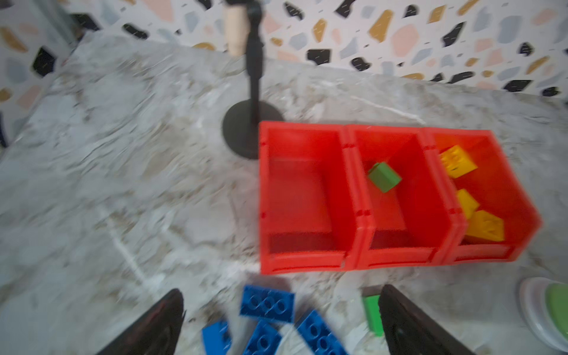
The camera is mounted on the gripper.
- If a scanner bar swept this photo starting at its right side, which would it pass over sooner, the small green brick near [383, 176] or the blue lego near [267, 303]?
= the small green brick
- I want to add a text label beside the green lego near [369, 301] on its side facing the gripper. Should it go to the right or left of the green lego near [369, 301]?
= left
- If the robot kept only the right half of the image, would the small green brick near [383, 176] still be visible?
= yes
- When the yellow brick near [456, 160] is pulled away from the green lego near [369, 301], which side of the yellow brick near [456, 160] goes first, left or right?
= right
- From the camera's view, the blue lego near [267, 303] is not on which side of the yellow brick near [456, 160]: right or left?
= right
